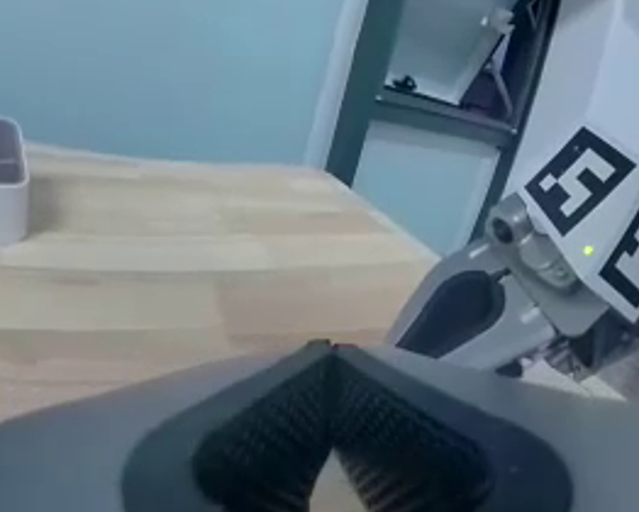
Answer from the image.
How far off is the point at (340, 210) from the point at (596, 52)? I need it in centimeters. Digits only.
147.7
How far away from the viewer does the point at (542, 188) sit? I need it in centimeters. Digits only.
18.9
Compared with the point at (489, 276), is the point at (474, 137) closer to the camera? Write 1 for yes and 0 for no.
0
What's the 3D distance the point at (474, 137) to the point at (489, 276)? I need it in centimeters. Digits only.
148.5
Between the point at (340, 210) and the point at (542, 308), what's closest to the camera?
point at (542, 308)
How far off is the point at (542, 308) from the point at (542, 188)? I need it in centimeters. Digits only.
6.8
The point at (132, 335) or the point at (596, 52), farther from camera?
point at (596, 52)
